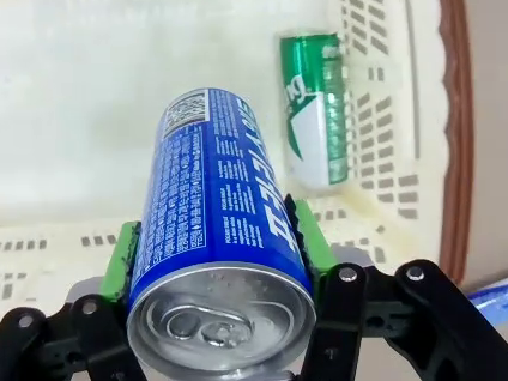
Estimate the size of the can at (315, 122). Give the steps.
True size ≈ 12.7 cm
Endpoints: (310, 35), (319, 188)
Size in pixels = √((319 − 310)² + (188 − 35)²) = 153 px
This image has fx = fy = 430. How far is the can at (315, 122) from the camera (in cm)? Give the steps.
Depth = focal length × true size / size in pixels = 430 × 12.7 / 153 = 35.7 cm
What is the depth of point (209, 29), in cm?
38.5
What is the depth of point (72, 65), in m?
0.389
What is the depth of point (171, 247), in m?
0.108
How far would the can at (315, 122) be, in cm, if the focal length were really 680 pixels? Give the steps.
Depth = focal length × true size / size in pixels = 680 × 12.7 / 153 = 56.4 cm
